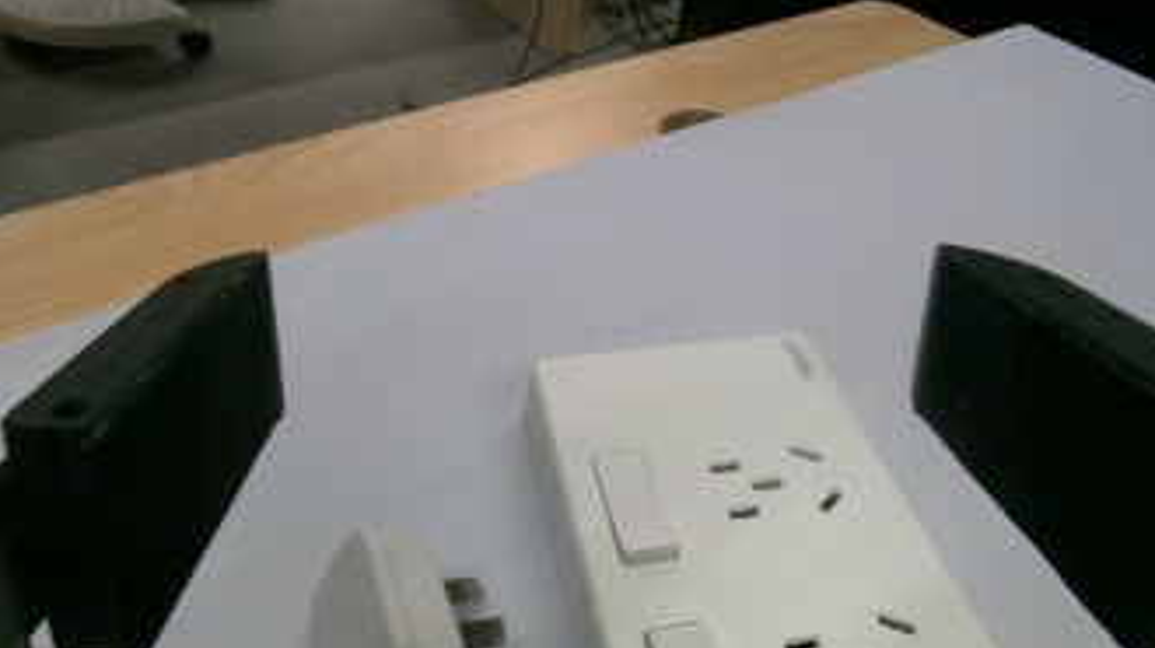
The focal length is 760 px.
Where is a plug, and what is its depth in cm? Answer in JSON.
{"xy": [386, 600], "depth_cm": 15.1}
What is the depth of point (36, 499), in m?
0.062
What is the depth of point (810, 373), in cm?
22.0
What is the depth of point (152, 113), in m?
1.464
